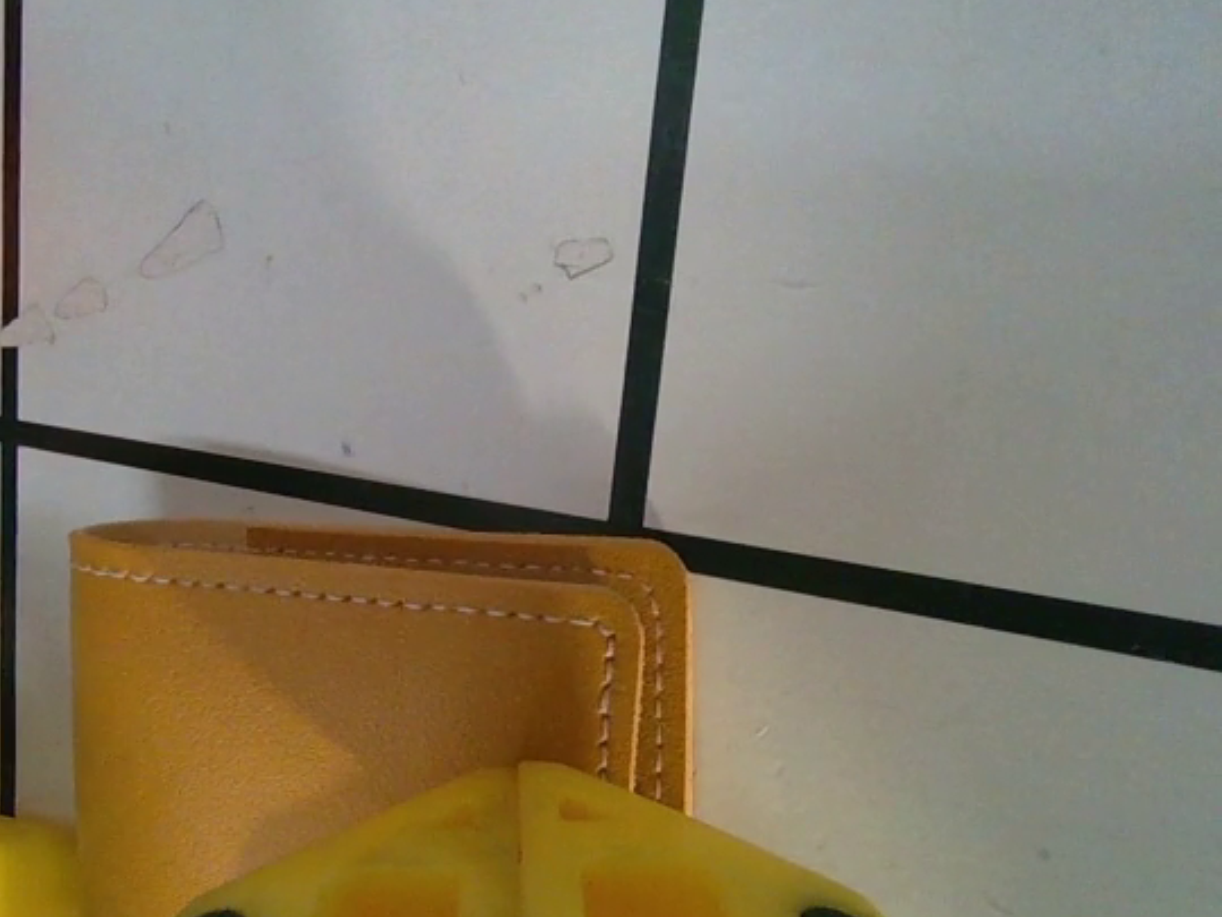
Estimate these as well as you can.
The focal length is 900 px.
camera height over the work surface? About 3.7 inches.
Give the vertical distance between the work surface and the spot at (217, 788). About 0.7 inches.
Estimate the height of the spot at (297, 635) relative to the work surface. About 0.6 inches.
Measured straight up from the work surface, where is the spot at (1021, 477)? About 0.0 inches.
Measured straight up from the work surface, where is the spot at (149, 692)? About 0.7 inches.
